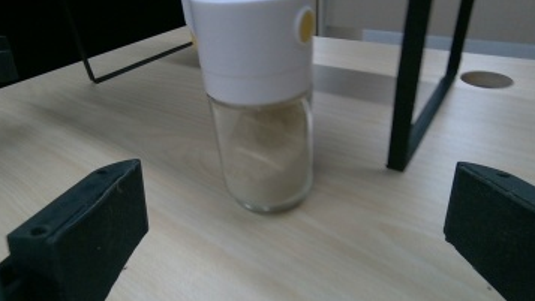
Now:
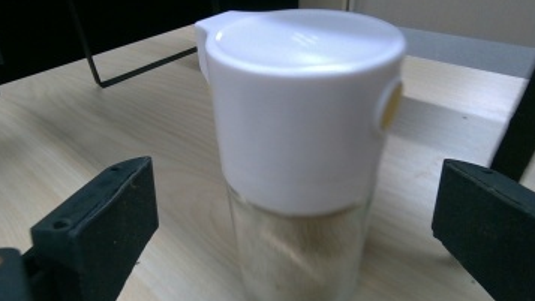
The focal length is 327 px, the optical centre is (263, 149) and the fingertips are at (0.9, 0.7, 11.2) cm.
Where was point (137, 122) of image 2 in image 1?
[131, 105]
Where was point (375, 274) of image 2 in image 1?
[327, 183]
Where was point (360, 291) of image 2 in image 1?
[316, 194]
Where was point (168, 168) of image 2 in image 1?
[163, 134]
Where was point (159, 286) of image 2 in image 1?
[163, 207]
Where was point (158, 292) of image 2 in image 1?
[162, 210]
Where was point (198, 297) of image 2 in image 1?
[194, 209]
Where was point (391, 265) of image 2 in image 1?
[339, 177]
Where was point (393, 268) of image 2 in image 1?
[341, 179]
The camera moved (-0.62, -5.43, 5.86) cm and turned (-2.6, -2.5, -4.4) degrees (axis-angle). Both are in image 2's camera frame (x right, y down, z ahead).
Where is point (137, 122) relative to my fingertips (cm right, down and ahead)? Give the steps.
In image 1: (131, 105)
Lens distortion: small
Corrected for the turn = (131, 105) rotated by (2.6, 2.5, 4.4) degrees = (151, 81)
Shift in y = 81 - 122 = -41 px
Pixels from centre = 81 - 149 = -68 px
Depth = (focal length × move down - pixels from centre × move ahead) / shift = (327 × (-5.43) - (-68) × 5.86) / (-41) = (-1775.61 - (-398.48)) / (-41) = -1377.13 / (-41) = 33.6 cm
Right of the camera = (x - centre x) × depth / focal length = (137 - 263) × 33.6 / 327 = -12.9 cm
Down from the camera = (y - centre y) × depth / focal length = (122 - 149) × 33.6 / 327 = -2.8 cm
Offset = (right, down, depth) - fingertips = (-12.9, -2.8, 33.6) - (0.9, 0.7, 11.2) = (-13.8, -3.5, 22.4) cm
Would closing now pinch that exact spot? no
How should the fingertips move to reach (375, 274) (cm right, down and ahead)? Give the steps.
In image 1: (327, 183)
Lens distortion: small
Corrected for the turn = (327, 183) rotated by (2.6, 2.5, 4.4) degrees = (339, 174)
Shift in y = 174 - 274 = -100 px
Pixels from centre = 174 - 149 = 25 px
Depth = (focal length × move down - pixels from centre × move ahead) / shift = (327 × (-5.43) - 25 × 5.86) / (-100) = (-1775.61 - 146.5) / (-100) = -1922.11 / (-100) = 19.2 cm
Right of the camera = (x - centre x) × depth / focal length = (375 - 263) × 19.2 / 327 = 6.6 cm
Down from the camera = (y - centre y) × depth / focal length = (274 - 149) × 19.2 / 327 = 7.3 cm
Offset = (right, down, depth) - fingertips = (6.6, 7.3, 19.2) - (0.9, 0.7, 11.2) = (5.7, 6.6, 8.0) cm
Would closing now pinch that exact spot? no
